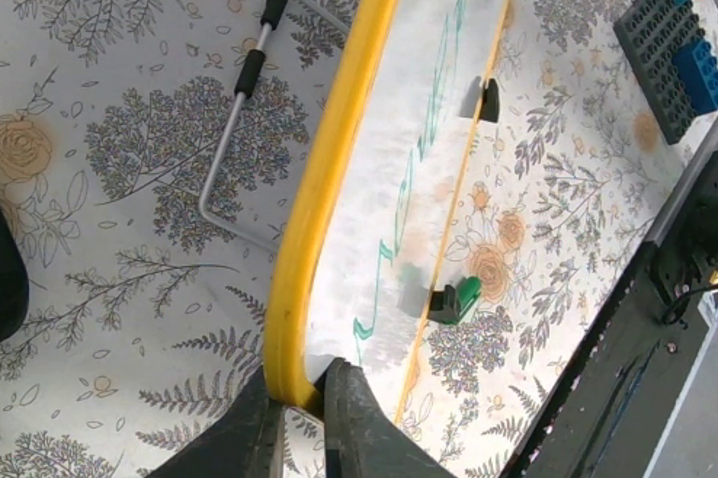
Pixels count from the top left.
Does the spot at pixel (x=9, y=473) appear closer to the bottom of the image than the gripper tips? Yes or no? yes
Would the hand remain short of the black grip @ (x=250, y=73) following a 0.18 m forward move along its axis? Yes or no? yes
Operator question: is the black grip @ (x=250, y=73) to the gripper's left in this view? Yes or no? yes
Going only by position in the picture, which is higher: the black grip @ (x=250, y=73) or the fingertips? the black grip @ (x=250, y=73)
